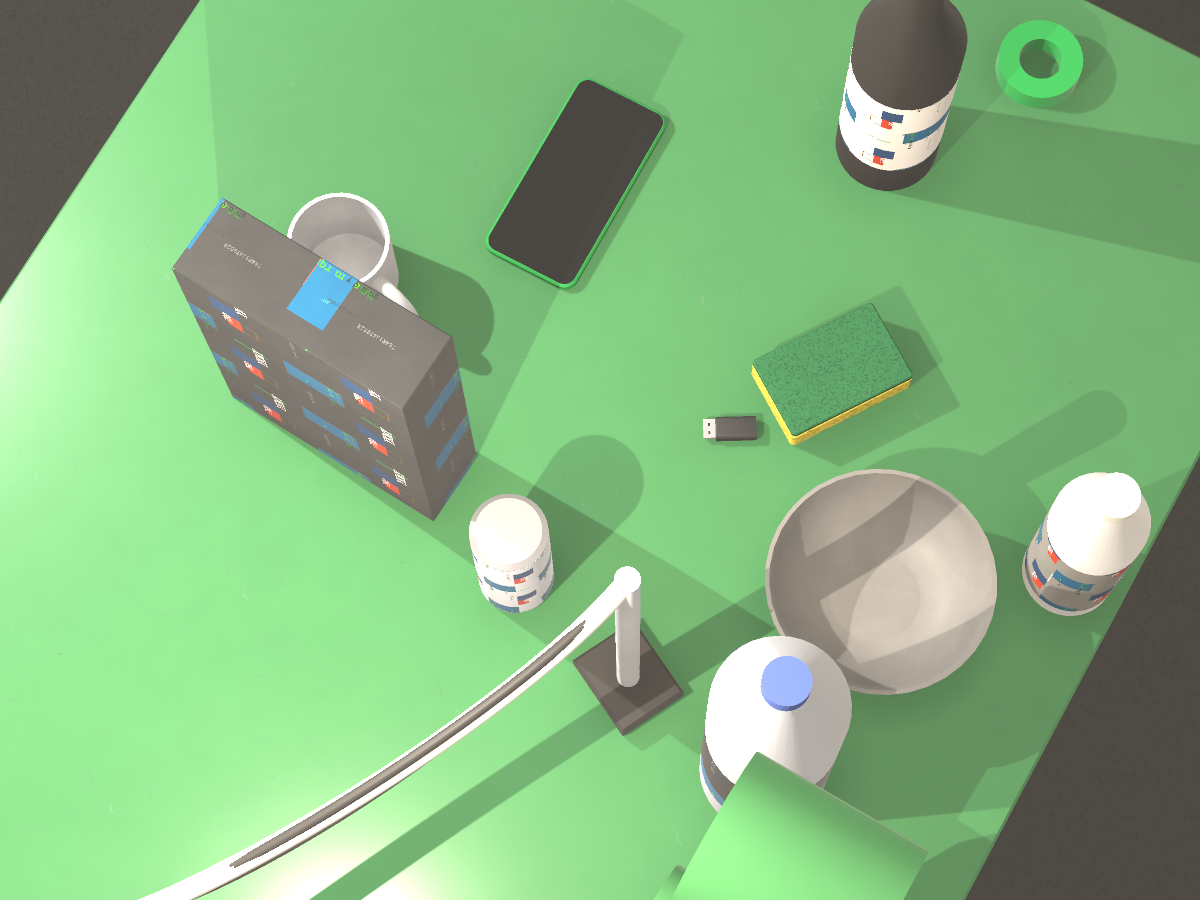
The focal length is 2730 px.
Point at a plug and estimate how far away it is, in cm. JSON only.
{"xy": [730, 428], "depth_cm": 195.8}
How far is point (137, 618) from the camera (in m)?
1.93
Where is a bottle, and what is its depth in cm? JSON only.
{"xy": [774, 713], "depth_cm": 162.0}
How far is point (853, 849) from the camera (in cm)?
148.7
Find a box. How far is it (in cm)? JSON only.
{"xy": [329, 358], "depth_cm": 169.5}
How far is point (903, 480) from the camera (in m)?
1.91
